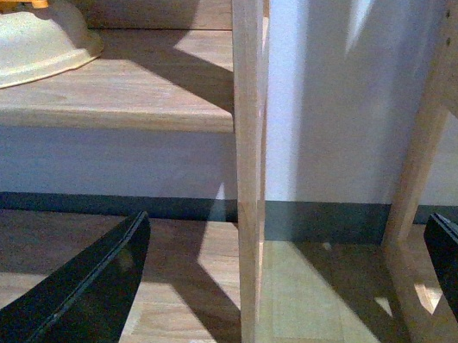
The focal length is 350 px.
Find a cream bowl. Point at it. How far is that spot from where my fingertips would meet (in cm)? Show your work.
Where the fingertips would meet: pixel (285, 225), depth: about 10.2 cm
Cream bowl: pixel (27, 45), depth: about 30.6 cm
Ahead = object depth - fingertip depth = 30.6 - 10.2 = 20.4 cm
Right of the fingertips: about -21.4 cm
Down from the fingertips: about -11.8 cm
Straight-line distance = sqrt(ahead^2 + right^2 + down^2) = sqrt(20.4^2 + (-21.4)^2 + (-11.8)^2) = 31.8 cm
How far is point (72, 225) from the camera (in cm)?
70.7
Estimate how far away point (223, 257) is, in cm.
64.1
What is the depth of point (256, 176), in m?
0.303
